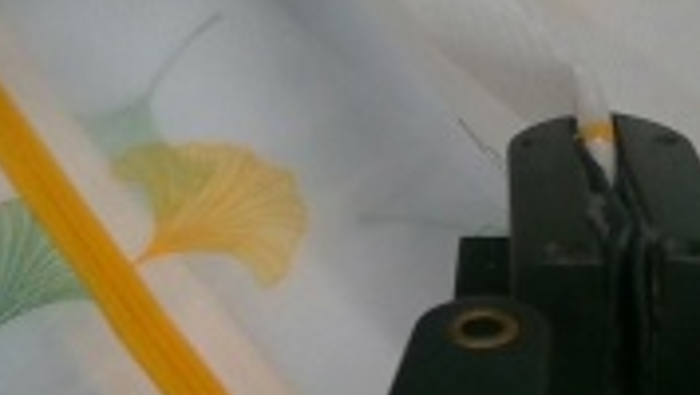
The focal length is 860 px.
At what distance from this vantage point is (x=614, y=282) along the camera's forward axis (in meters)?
0.08

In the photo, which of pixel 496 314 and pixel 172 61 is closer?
pixel 496 314

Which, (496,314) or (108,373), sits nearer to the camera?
(496,314)

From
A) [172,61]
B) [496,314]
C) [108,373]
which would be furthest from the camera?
[172,61]

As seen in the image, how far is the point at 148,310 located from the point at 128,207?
27 millimetres

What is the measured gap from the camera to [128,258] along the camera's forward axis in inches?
8.11

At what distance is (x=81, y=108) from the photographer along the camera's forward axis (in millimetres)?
230

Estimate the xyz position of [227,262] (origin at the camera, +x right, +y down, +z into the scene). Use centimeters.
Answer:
(-2.6, 1.4, 20.0)

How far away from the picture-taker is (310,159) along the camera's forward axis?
0.683ft

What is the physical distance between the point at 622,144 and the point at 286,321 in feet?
0.33

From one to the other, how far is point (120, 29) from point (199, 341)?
0.307 feet

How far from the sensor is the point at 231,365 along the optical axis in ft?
0.62

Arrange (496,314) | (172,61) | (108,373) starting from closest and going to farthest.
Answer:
(496,314), (108,373), (172,61)

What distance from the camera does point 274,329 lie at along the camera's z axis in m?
0.19

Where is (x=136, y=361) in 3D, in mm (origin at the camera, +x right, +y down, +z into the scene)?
(-43, 34, 194)

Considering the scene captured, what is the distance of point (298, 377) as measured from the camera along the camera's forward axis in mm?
183

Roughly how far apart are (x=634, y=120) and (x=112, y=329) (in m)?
0.13

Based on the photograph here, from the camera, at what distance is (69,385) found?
0.20m

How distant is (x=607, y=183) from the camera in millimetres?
100

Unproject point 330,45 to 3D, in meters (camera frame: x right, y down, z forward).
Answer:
(-0.004, -0.039, 0.223)

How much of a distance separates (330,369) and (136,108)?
8.7 centimetres

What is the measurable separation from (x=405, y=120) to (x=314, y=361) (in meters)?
0.06
